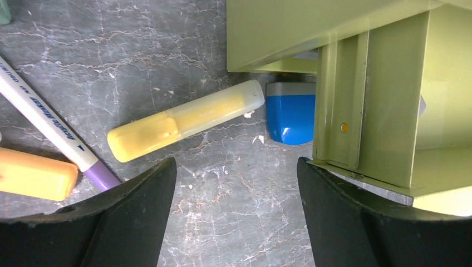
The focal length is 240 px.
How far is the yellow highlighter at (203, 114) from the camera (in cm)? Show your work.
True size ≈ 11.7 cm
Edge pixels: (110, 149), (262, 92)
Apparent size = √((262 − 110)² + (149 − 92)²) = 162 px
Distance = focal length × true size / apparent size = 240 × 11.7 / 162 = 17.3 cm
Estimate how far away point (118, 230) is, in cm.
7.7
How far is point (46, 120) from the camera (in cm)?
14.3
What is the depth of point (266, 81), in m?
0.21
